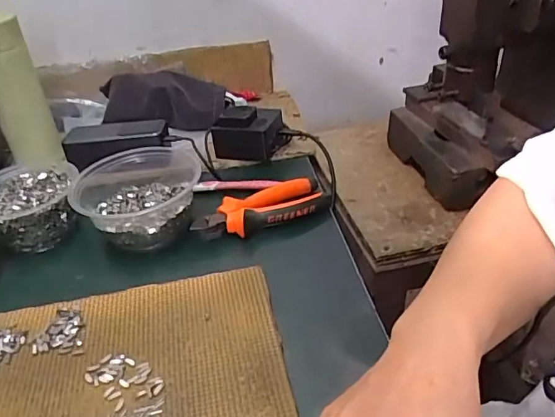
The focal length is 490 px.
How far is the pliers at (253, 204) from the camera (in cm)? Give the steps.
Opposite edges: (191, 230), (317, 190)
True size across the view ≈ 14.5 cm
Size in the image = √((317 − 191)² + (230 − 190)²) = 132 px
Depth = focal length × true size / size in the image = 490 × 14.5 / 132 = 53.8 cm
